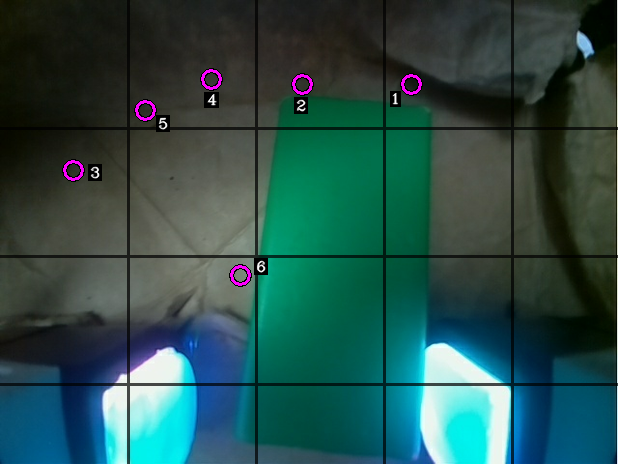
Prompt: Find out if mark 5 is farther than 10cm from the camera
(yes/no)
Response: No

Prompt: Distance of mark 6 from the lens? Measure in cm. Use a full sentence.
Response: The camera is separated from mark 6 by 6.8cm.

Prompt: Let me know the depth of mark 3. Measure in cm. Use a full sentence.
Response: Seen from the camera, mark 3 lies at a depth of 7.4cm.

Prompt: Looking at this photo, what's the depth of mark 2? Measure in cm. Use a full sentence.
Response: Measured from the camera, mark 2 is 7.6cm away.

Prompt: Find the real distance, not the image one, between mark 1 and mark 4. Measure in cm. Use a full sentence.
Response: The actual distance between mark 1 and mark 4 is close to 4.8cm.

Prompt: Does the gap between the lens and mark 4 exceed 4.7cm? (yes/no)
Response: Yes

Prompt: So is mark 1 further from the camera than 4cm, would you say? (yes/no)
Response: Yes

